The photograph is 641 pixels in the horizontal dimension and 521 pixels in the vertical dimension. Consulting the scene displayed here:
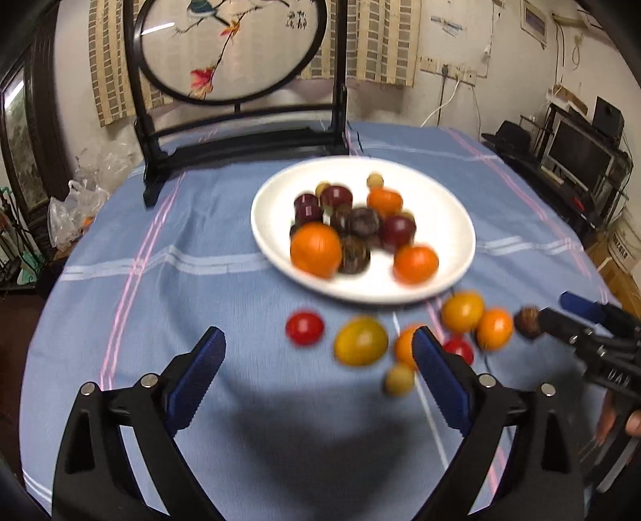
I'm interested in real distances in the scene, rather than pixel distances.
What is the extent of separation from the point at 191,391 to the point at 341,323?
147 mm

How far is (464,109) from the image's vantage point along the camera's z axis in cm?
91.1

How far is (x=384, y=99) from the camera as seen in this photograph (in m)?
0.911

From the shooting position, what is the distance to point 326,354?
185 mm

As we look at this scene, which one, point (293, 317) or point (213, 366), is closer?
point (213, 366)

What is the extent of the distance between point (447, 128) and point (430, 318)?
2.249 ft

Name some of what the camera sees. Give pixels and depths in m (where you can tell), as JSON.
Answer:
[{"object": "red tomato", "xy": [304, 328], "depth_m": 0.177}, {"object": "round embroidered screen", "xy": [250, 55]}, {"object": "white plate", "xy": [448, 208], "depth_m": 0.279}, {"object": "yellow fruit", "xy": [360, 340], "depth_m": 0.162}]

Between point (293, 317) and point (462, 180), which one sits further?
point (462, 180)

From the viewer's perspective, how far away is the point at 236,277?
0.770 feet

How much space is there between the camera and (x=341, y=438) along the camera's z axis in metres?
0.139

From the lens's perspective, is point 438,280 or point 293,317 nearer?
point 293,317

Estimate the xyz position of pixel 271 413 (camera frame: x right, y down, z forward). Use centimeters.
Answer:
(-3.3, 10.7, 15.0)

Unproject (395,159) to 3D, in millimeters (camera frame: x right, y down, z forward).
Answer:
(149, -199, 426)

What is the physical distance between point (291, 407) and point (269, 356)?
44mm

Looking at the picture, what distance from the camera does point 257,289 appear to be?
0.224 metres

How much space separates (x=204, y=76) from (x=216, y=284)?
0.314m

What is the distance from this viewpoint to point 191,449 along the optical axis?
0.123 meters

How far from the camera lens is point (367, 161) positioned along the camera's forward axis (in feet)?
1.125
